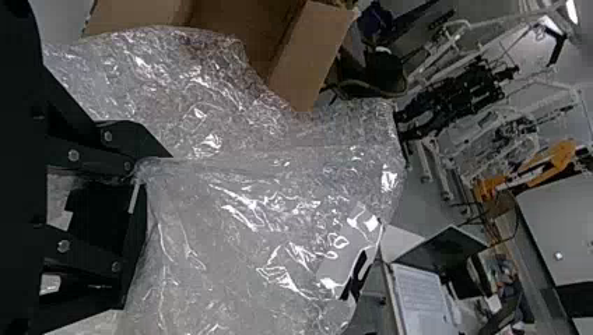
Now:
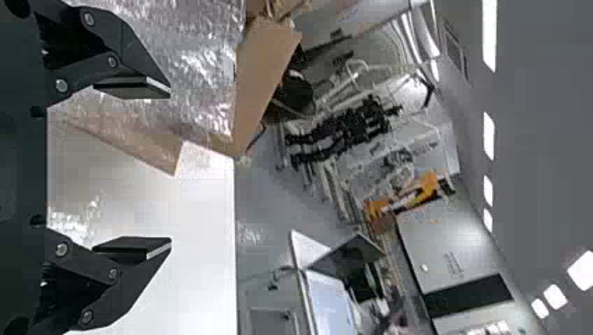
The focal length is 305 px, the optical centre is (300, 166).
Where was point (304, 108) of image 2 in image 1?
[392, 85]
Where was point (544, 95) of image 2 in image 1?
out of view
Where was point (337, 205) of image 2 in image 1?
[440, 185]
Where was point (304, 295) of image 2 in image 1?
[390, 289]
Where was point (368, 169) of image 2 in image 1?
[476, 144]
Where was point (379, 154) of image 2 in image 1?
[490, 126]
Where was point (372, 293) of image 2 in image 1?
[477, 288]
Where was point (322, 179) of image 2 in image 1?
[420, 157]
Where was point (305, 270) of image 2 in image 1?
[391, 263]
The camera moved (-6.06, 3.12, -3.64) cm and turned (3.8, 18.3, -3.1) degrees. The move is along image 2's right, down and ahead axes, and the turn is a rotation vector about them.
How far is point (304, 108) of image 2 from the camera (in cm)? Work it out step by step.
In image 1: (392, 85)
Lens distortion: small
Without the rotation = (392, 85) rotated by (-3.8, -18.3, 3.1) degrees = (295, 112)
Shift in x = 295 - 304 = -9 px, too small to triangulate
Depth ≈ 217.3 cm
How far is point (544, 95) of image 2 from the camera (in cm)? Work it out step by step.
In image 1: out of view, so can't triangulate
Depth ≈ 307.8 cm
